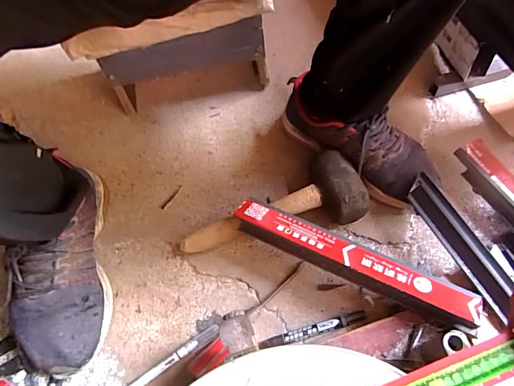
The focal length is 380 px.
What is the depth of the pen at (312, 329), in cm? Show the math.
Edge pixels: (259, 346), (365, 316)
True span across the line of sight ~ 14.0 cm
Span in the image = sqrt((365 - 259)**2 + (346 - 316)**2) = 110 px
Depth = focal length * true span / span in the image = 380 * 14.0 / 110 = 48.4 cm
